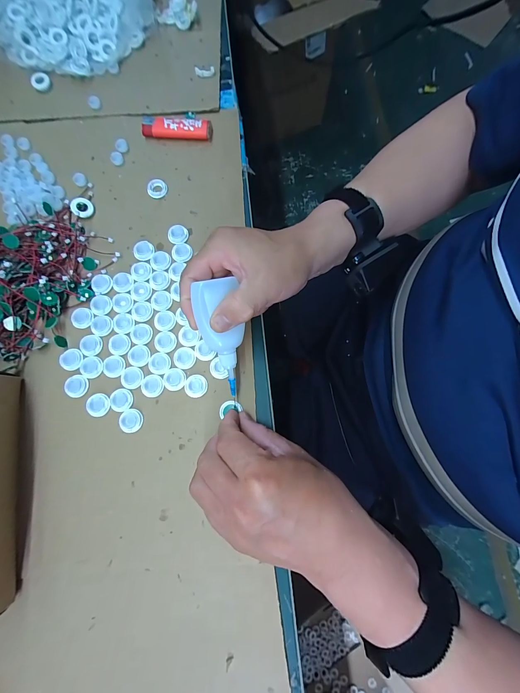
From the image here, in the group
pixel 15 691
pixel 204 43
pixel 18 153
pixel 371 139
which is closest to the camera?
pixel 15 691

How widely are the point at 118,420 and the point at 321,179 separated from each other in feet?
4.001

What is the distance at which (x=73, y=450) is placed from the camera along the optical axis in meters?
0.280

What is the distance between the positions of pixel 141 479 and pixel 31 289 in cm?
22.0

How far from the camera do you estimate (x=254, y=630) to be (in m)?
0.247

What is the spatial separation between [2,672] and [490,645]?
38.8 centimetres

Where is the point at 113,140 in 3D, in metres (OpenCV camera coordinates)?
(-0.180, -0.253, 0.352)

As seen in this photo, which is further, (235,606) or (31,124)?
(31,124)

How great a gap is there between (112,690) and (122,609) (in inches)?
2.37

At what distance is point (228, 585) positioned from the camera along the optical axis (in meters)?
0.254

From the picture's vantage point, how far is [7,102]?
0.369 metres

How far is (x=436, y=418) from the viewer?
0.270m

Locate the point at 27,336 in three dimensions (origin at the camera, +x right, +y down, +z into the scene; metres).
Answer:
(-0.245, -0.010, 0.301)

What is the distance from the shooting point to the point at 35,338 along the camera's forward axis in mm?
302

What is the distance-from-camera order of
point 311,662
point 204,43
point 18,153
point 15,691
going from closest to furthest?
1. point 15,691
2. point 18,153
3. point 204,43
4. point 311,662

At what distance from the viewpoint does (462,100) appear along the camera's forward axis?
0.288m

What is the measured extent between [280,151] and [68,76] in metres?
0.988

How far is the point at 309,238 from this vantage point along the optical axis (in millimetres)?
257

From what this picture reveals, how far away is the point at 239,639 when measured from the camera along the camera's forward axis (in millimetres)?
245

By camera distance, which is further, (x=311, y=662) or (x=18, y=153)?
(x=311, y=662)

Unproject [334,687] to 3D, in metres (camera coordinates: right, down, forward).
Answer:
(0.208, 0.958, 0.805)

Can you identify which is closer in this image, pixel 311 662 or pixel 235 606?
pixel 235 606

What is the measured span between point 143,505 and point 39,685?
161mm
